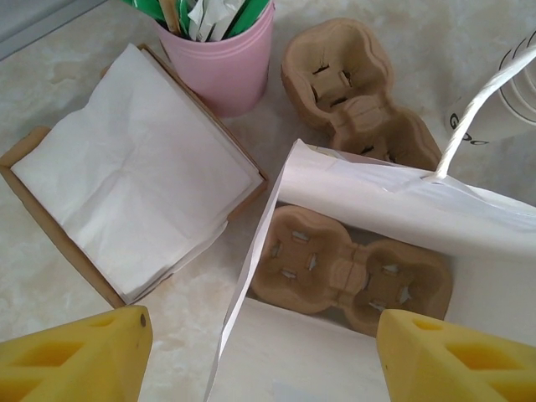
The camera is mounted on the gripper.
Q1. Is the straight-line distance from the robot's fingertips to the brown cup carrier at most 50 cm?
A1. yes

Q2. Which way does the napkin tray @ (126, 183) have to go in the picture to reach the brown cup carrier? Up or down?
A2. down

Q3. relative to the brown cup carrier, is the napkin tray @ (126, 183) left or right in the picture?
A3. left

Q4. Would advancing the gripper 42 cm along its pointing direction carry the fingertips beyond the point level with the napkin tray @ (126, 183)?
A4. yes

